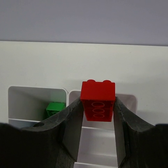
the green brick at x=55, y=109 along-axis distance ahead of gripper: 0.05 meters.
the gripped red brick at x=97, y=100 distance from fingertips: 0.02 meters.
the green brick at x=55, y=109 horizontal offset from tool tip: Left: 0.09 meters.
